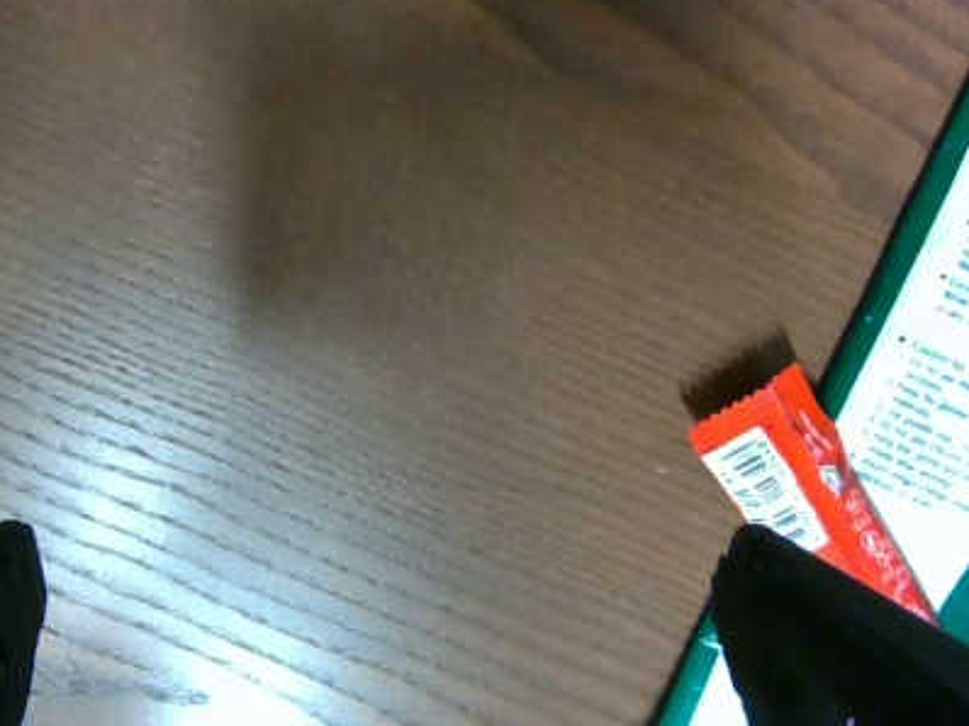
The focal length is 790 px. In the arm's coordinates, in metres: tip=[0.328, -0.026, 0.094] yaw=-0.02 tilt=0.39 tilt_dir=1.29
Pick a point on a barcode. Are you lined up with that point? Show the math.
Barcode: at (748, 468)
Going straight down, the gripper lands at: (326, 389)
Offset right in the picture ≈ 0.102 m
Offset up in the picture ≈ -0.017 m
Picture right, in the arm's axes = (cos(yaw), sin(yaw)) = (cos(-0.02), sin(-0.02)) = (1.000, -0.020)
Picture up, in the arm's axes = (-sin(yaw), cos(yaw)) = (0.020, 1.000)
Move = offset right × picture right + offset up × picture up = 0.102 × (1.000, -0.020) + (-0.017) × (0.020, 1.000) = (0.102, -0.019) m
New position = tip + move = (0.328, -0.026) + (0.102, -0.019) = (0.430, -0.045) m
Distance to move = √(0.102² + (-0.019)²) = 0.104 m
Lined up (within 0.02 m)? 0.104 ≥ 0.02, so no
